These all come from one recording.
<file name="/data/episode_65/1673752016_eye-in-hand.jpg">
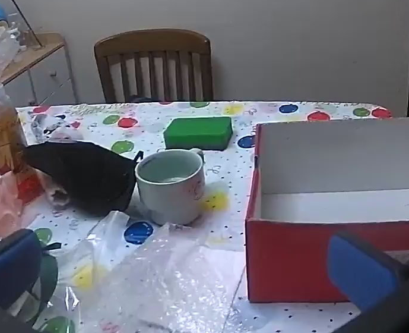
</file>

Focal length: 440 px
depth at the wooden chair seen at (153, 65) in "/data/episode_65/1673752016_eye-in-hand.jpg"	1515mm
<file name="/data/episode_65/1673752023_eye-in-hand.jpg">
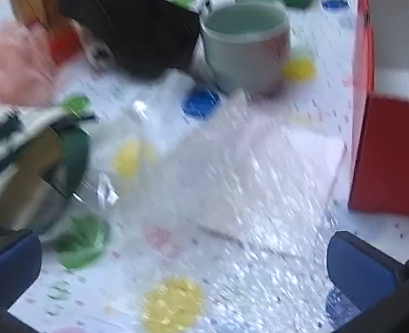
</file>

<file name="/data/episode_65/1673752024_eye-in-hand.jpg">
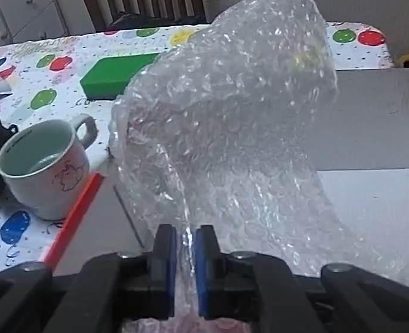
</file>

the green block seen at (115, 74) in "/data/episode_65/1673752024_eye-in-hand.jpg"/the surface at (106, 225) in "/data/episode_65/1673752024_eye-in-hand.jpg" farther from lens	The green block seen at (115, 74) in "/data/episode_65/1673752024_eye-in-hand.jpg"
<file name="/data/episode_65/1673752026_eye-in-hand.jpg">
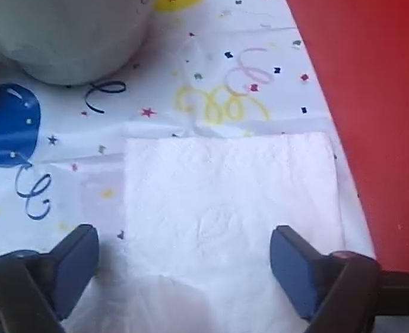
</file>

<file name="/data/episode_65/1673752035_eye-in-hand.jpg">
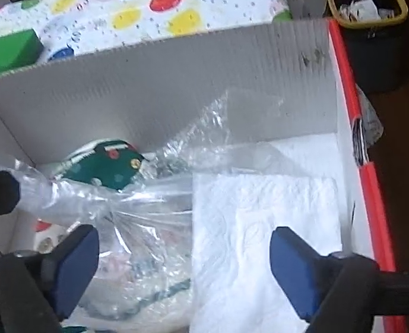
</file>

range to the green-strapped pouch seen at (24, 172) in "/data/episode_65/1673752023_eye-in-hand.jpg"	312mm
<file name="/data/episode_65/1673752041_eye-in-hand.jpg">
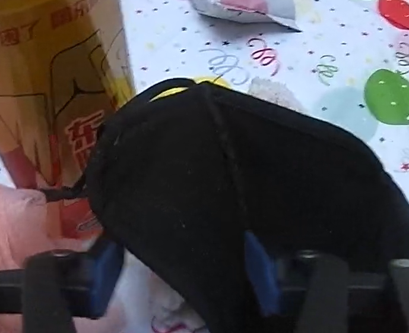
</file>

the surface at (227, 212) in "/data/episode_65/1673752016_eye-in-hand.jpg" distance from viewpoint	562mm
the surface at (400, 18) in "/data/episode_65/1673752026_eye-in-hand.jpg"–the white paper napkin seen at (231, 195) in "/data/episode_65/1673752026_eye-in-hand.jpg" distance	90mm
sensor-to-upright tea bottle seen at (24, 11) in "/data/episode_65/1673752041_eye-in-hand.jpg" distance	107mm
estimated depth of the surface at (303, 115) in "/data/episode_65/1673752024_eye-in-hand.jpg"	177mm
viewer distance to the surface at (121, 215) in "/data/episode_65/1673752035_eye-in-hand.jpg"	260mm
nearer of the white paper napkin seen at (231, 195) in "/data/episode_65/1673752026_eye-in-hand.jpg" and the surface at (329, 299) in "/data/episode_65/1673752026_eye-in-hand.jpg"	The surface at (329, 299) in "/data/episode_65/1673752026_eye-in-hand.jpg"
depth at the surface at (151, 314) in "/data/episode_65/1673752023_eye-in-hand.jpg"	275mm
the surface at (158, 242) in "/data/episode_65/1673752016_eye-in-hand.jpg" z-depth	517mm
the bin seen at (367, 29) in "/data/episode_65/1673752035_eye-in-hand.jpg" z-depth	1096mm
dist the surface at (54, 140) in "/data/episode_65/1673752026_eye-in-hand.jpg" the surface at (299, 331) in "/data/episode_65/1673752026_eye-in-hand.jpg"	124mm
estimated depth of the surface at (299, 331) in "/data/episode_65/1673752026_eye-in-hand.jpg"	149mm
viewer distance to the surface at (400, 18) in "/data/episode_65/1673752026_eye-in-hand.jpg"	114mm
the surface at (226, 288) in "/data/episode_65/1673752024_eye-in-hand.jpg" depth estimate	105mm
